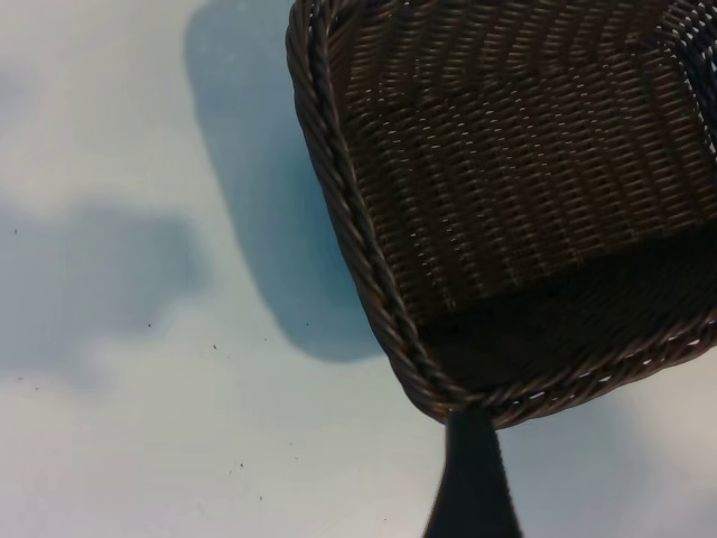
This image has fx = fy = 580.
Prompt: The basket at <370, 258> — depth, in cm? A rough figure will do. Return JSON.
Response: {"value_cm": 25}

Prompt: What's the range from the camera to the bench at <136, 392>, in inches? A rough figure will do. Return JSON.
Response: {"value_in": 12}

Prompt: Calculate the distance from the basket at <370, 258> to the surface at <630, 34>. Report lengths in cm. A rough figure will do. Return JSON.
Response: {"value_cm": 31}

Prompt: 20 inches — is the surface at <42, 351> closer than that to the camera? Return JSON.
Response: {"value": true}

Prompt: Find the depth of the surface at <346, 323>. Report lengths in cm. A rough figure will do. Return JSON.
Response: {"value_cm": 35}

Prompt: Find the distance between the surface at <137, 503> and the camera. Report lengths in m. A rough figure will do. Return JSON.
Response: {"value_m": 0.30}

